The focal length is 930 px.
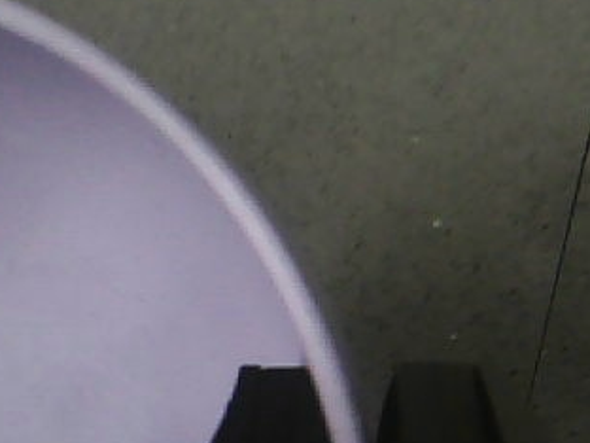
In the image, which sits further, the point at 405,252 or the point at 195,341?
the point at 405,252

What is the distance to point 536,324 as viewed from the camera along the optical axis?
37.3 centimetres

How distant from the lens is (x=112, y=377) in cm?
16.7

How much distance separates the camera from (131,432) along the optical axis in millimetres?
167

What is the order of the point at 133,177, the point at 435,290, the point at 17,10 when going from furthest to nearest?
the point at 435,290, the point at 133,177, the point at 17,10

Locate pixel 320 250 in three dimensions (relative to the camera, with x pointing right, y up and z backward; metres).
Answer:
(0.011, -0.013, -0.402)

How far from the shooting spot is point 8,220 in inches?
6.30

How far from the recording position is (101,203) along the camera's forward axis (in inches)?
6.03

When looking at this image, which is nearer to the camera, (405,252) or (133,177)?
(133,177)

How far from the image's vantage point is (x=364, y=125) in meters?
0.442

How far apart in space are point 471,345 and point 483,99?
134 millimetres

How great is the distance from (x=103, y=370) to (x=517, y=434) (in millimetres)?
89

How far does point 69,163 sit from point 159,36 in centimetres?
35.1

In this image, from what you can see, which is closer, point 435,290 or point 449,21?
point 435,290

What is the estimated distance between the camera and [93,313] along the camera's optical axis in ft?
0.540

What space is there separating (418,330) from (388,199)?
6.7 cm

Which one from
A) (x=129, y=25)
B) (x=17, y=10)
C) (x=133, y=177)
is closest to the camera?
(x=17, y=10)

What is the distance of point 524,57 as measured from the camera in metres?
0.462

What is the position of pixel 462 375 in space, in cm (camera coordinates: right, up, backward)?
(2.0, -1.9, -11.3)

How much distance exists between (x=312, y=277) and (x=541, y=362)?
9.9cm

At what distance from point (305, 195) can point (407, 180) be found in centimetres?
4.7

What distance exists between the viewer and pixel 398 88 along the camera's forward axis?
45.6 cm

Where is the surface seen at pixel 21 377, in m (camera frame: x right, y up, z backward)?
(-0.047, -0.027, -0.171)
